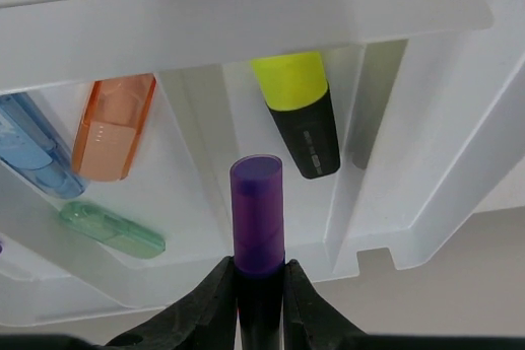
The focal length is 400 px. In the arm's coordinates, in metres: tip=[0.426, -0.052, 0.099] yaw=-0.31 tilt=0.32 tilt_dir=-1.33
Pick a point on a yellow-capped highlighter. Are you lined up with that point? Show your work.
Yellow-capped highlighter: pixel (292, 80)
Going straight down, the gripper lands at: (260, 265)
Error right in the picture ~ 0.024 m
Error up in the picture ~ 0.024 m
Picture right, in the arm's axes = (cos(yaw), sin(yaw)) = (cos(-0.31), sin(-0.31)) = (0.952, -0.305)
Picture up, in the arm's axes = (-sin(yaw), cos(yaw)) = (0.305, 0.952)
Move = error right * picture right + error up * picture up = 0.024 * (0.952, -0.305) + 0.024 * (0.305, 0.952) = (0.030, 0.016) m
New position = tip + move = (0.426, -0.052) + (0.030, 0.016) = (0.456, -0.036) m
Distance to move = sqrt(0.030**2 + 0.016**2) = 0.034 m
Lined up (within 0.02 m)? 0.034 >= 0.02, so no
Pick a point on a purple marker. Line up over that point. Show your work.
Purple marker: pixel (257, 176)
Going straight down, the gripper lands at: (260, 265)
Error right in the picture ~ 0.002 m
Error up in the picture ~ 0.048 m
Picture right, in the arm's axes = (cos(yaw), sin(yaw)) = (cos(-0.31), sin(-0.31)) = (0.952, -0.305)
Picture up, in the arm's axes = (-sin(yaw), cos(yaw)) = (0.305, 0.952)
Move = error right * picture right + error up * picture up = 0.002 * (0.952, -0.305) + 0.048 * (0.305, 0.952) = (0.017, 0.045) m
New position = tip + move = (0.426, -0.052) + (0.017, 0.045) = (0.443, -0.007) m
Distance to move = sqrt(0.017**2 + 0.045**2) = 0.048 m
Lined up already (within 0.02 m)? 0.048 >= 0.02, so no
